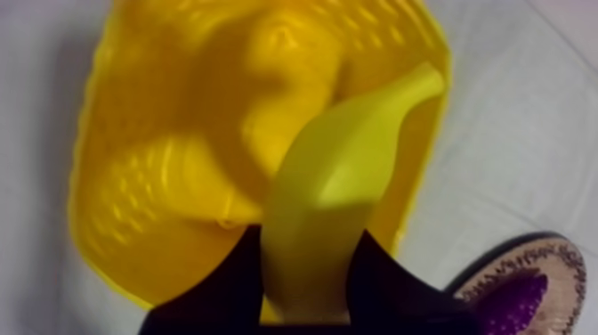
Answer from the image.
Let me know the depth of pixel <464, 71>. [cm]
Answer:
Approximately 29.6 centimetres.
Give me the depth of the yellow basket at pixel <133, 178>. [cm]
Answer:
Approximately 23.7 centimetres.
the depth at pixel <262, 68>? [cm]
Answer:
Approximately 27.2 centimetres.
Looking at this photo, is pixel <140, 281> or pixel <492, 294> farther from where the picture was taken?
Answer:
Pixel <492, 294>.
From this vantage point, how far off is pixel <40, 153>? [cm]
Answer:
Approximately 26.5 centimetres.
